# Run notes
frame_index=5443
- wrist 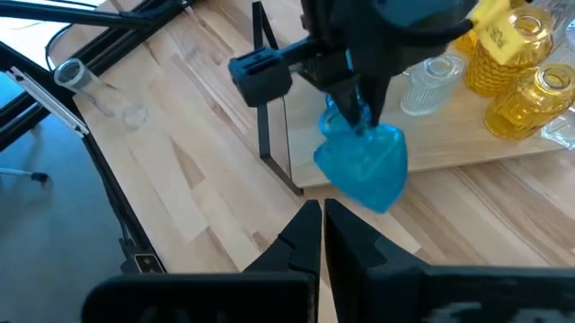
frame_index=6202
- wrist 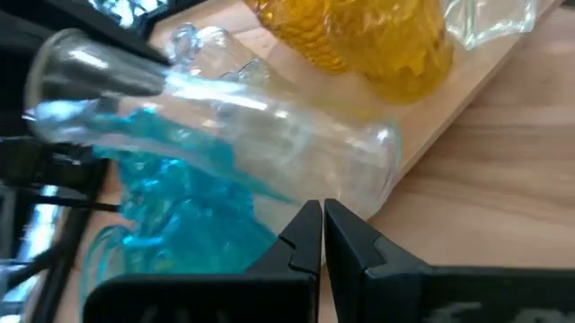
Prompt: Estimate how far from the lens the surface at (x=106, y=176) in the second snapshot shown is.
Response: 58.4 centimeters

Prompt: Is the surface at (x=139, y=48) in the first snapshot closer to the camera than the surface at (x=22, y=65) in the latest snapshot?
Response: no

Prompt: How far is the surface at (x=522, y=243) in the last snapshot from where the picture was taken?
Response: 18.6 centimeters

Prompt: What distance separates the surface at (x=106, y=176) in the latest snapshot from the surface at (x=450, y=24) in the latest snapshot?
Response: 62.9 centimeters

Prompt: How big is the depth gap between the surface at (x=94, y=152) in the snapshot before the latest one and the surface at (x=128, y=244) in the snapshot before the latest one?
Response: 11.1 centimeters

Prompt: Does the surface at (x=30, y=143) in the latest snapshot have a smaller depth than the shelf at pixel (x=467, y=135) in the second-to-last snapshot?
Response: no

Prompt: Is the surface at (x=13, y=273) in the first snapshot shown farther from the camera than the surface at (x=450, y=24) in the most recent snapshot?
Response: yes

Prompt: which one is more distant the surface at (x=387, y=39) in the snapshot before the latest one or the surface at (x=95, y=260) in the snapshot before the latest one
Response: the surface at (x=95, y=260) in the snapshot before the latest one

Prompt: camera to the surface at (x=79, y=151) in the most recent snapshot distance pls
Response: 56.9 centimeters

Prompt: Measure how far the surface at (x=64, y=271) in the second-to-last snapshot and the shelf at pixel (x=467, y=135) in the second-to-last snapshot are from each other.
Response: 183.4 centimeters

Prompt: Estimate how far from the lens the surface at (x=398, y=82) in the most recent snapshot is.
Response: 18.6 centimeters

